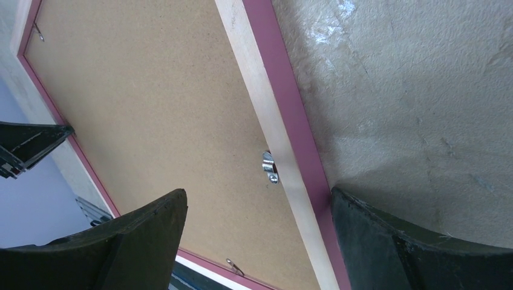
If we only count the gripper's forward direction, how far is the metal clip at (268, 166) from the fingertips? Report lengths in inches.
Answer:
0.9 in.
